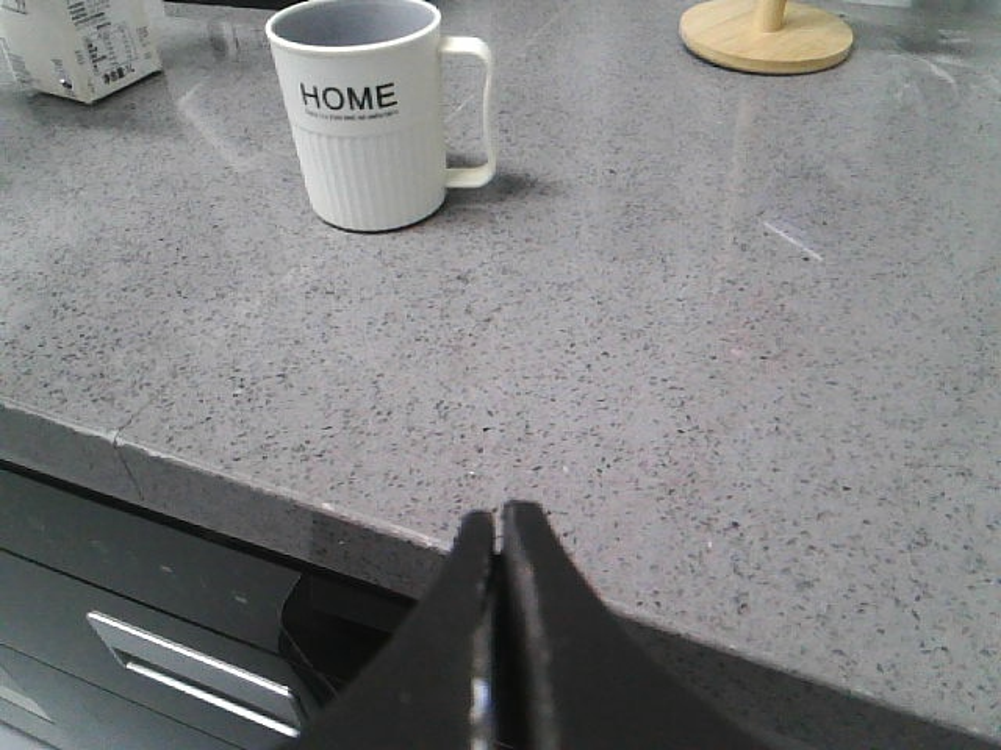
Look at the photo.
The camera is twenty-one centimetres above the work surface.
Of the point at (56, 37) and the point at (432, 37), the point at (56, 37) is lower.
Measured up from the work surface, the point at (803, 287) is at zero centimetres.
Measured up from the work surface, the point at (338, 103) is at seven centimetres.
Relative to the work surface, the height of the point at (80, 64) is three centimetres.
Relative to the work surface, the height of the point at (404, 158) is four centimetres.
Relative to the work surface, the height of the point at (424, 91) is seven centimetres.
